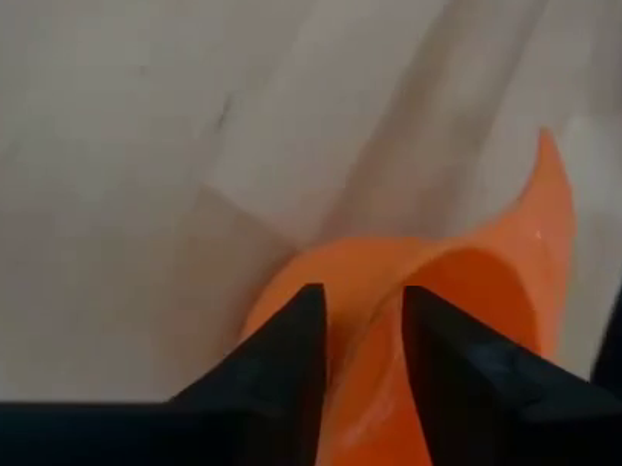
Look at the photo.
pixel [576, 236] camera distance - 25.1cm
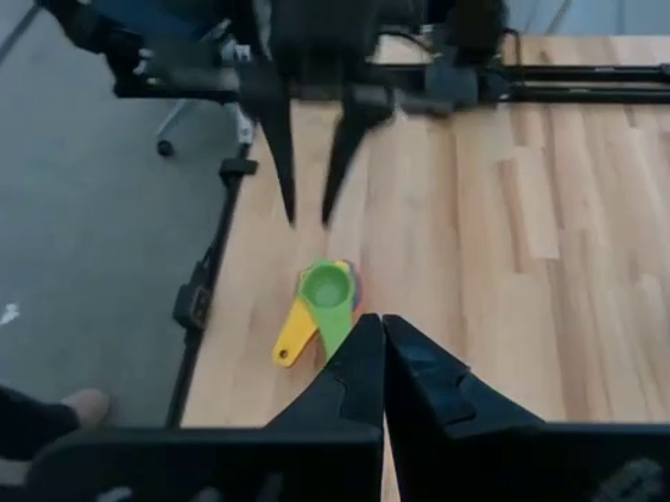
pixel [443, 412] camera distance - 6.2cm
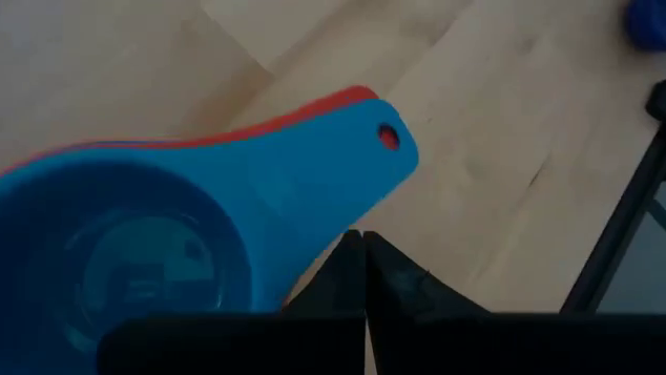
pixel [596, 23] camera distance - 22.3cm
